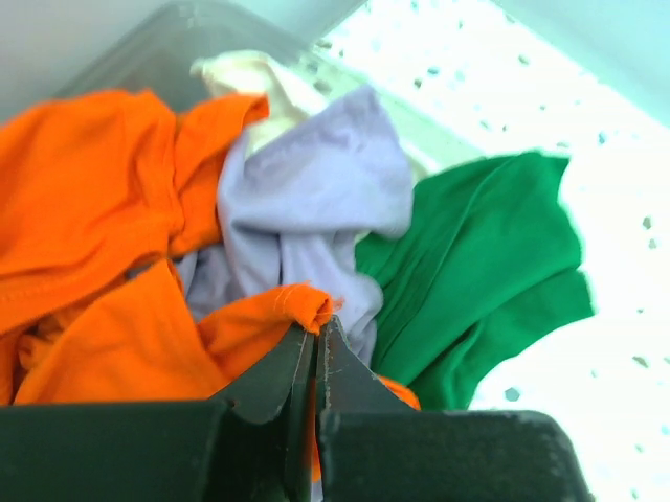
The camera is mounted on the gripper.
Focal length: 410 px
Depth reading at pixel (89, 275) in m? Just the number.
0.215
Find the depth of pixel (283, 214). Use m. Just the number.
0.243
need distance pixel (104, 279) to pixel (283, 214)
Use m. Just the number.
0.103
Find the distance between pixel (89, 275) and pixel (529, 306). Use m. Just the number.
0.237
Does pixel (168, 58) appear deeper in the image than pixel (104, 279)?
yep
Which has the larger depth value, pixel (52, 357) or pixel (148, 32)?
pixel (148, 32)
